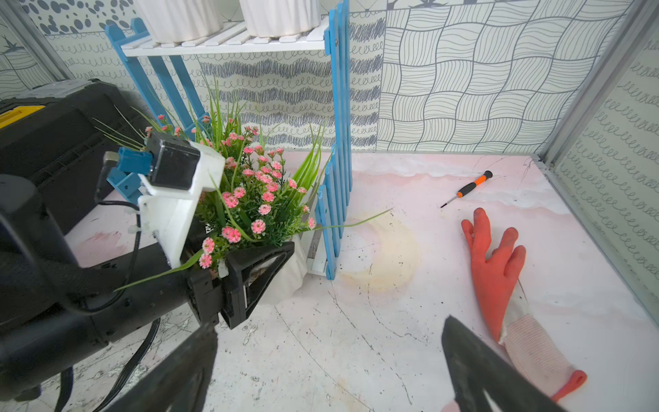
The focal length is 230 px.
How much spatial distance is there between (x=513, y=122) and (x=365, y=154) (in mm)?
328

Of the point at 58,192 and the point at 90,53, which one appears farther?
the point at 90,53

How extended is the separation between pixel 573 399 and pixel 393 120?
1.612 feet

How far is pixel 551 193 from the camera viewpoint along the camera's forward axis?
17.31 inches

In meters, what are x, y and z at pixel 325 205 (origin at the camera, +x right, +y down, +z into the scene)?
(0.000, 0.004, 0.267)

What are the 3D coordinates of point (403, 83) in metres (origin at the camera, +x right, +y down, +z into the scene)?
(0.164, -0.235, 0.490)

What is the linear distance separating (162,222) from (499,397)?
0.21 meters

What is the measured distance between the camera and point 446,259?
1.204 ft

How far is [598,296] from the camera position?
311mm

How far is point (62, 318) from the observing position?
0.14m

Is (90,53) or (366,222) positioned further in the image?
(90,53)

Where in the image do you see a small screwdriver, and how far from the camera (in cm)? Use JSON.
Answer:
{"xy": [467, 188], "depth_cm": 45.2}

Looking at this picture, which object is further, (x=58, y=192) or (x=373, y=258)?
(x=58, y=192)

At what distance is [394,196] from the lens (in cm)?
47.1

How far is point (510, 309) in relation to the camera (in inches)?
11.82

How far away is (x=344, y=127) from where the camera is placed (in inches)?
13.62

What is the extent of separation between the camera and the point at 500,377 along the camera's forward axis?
0.06 meters

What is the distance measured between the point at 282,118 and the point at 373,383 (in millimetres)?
533

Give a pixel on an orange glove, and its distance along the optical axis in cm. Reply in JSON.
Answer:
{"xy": [495, 263], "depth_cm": 32.2}
